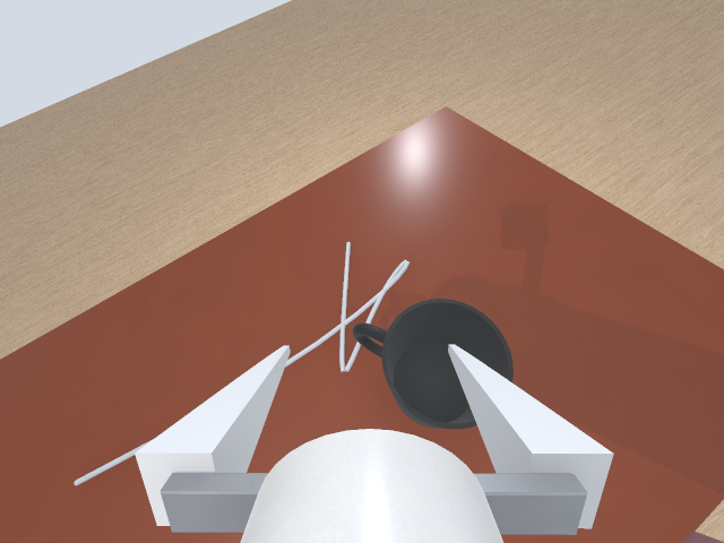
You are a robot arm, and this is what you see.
Given the spot at (661, 225) and the mug at (431, 361), the farther one from the lens is the spot at (661, 225).
The range from the camera to the spot at (698, 220) is fifty-two inches.
The actual distance between the spot at (661, 225) and the spot at (253, 233) is close to seventy-three inches.
The distance from the camera to the spot at (419, 394) is eleven inches.
A string stretched from the spot at (2, 398) to the mug at (431, 361) would measure twenty inches.
The segment joining the spot at (575, 194) and the spot at (309, 370) has a length of sixteen inches.
The z-distance from the camera to the spot at (2, 398) is thirteen inches.
